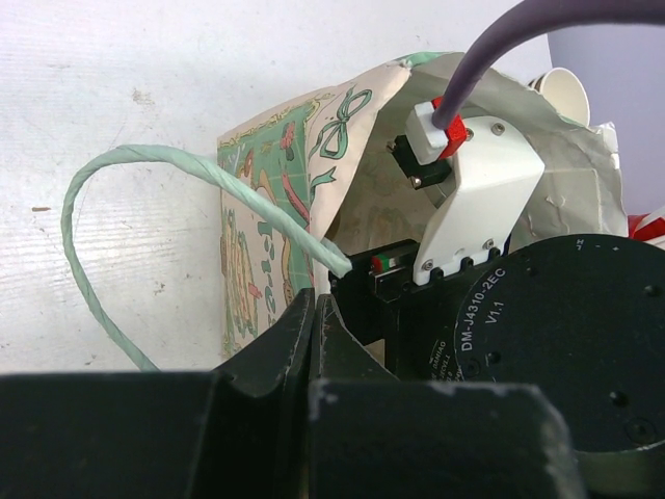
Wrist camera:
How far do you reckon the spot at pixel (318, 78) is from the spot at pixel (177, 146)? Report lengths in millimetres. about 176 millimetres
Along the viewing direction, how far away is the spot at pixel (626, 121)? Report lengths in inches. about 24.3 inches
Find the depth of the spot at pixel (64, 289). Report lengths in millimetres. about 332 millimetres
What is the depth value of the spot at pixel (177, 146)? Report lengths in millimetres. about 379 millimetres
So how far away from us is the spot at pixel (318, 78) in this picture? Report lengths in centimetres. about 45.3 centimetres
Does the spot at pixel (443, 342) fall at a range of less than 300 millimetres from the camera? yes
